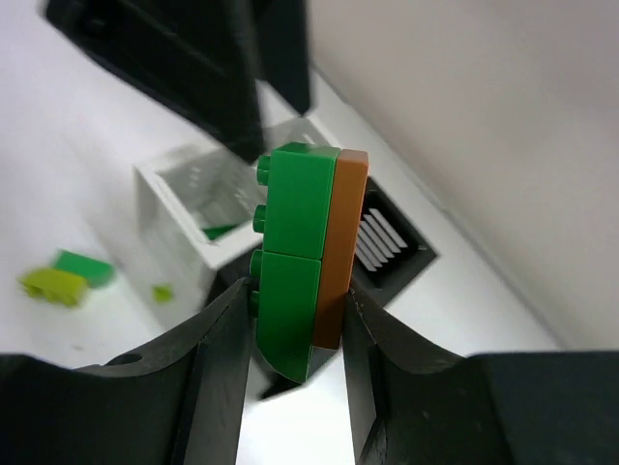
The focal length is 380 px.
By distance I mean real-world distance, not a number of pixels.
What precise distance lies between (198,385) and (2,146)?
0.463m

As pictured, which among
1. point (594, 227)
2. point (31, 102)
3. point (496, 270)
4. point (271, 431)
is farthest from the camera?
point (496, 270)

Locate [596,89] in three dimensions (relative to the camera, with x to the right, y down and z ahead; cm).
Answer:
(30.8, -15.7, 40.8)

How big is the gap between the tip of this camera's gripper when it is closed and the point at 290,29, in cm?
15.5

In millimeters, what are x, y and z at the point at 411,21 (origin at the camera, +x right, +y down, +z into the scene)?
(137, -292, 518)

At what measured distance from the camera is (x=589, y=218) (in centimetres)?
47.3

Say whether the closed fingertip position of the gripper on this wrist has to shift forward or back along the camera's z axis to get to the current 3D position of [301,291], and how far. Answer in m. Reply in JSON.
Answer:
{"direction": "back", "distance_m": 0.024}

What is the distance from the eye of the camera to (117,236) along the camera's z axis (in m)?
0.400

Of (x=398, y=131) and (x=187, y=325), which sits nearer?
(x=187, y=325)

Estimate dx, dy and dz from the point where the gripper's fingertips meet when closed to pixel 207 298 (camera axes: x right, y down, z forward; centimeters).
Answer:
(-8.8, 3.7, 19.2)

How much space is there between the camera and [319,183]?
0.370ft

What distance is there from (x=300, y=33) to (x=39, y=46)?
43.6cm

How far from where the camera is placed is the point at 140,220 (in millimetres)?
387

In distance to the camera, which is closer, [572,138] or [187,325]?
[187,325]

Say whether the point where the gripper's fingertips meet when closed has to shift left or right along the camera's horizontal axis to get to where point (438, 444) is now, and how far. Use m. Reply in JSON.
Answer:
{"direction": "right", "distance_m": 0.021}

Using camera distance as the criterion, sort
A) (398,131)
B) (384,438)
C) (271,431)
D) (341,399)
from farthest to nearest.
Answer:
(398,131)
(341,399)
(271,431)
(384,438)

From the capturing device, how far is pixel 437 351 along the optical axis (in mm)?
77

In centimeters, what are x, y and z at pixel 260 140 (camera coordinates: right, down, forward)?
(-2.0, -3.7, 15.2)

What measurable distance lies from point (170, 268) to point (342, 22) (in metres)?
0.460

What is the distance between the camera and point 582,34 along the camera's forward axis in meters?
0.395

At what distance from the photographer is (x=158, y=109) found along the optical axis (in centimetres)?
49.3

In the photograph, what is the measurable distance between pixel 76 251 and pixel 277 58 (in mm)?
289

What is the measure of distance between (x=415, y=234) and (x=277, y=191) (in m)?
0.280

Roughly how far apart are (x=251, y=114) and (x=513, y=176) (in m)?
0.479

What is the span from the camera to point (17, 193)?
0.385 m

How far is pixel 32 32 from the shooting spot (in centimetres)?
48.0
